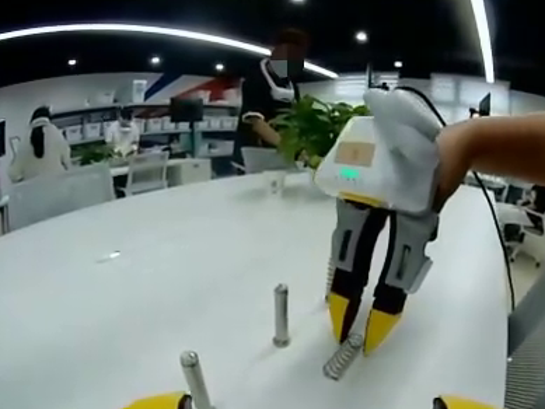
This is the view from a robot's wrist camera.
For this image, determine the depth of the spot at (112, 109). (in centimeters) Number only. 395.1
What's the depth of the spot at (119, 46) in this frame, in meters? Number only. 3.681
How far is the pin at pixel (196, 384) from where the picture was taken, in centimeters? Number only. 15.4
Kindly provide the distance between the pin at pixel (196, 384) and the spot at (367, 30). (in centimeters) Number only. 465.2
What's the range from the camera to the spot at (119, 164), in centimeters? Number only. 289.1
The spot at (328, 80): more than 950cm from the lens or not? No
